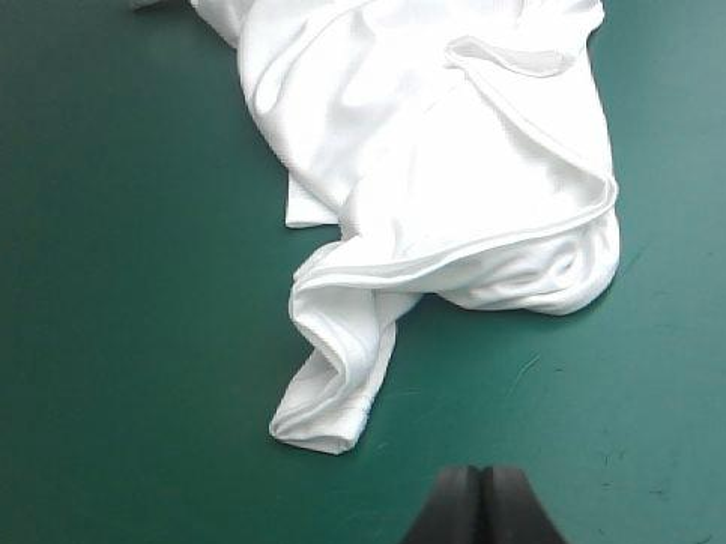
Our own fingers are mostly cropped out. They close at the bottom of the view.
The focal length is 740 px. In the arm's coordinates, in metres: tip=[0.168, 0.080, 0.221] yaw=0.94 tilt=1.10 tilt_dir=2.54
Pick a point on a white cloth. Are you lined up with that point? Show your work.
White cloth: pixel (433, 126)
Going straight down, the gripper lands: below the image
Error right in the image ~ -0.032 m
Error up in the image ~ 0.334 m
Image right, in the arm's axes = (cos(yaw), sin(yaw)) = (cos(0.94), sin(0.94)) = (0.590, 0.808)
Image up, in the arm's axes = (-sin(yaw), cos(yaw)) = (-0.808, 0.590)
Move = error right * image right + error up * image up = -0.032 * (0.590, 0.808) + 0.334 * (-0.808, 0.590) = (-0.289, 0.171) m
Goal = tip + move = (0.168, 0.080) + (-0.289, 0.171) = (-0.121, 0.251) m
Distance to move = sqrt((-0.289)**2 + 0.171**2) = 0.336 m
Lined up (within 0.02 m)? 0.336 >= 0.02, so no
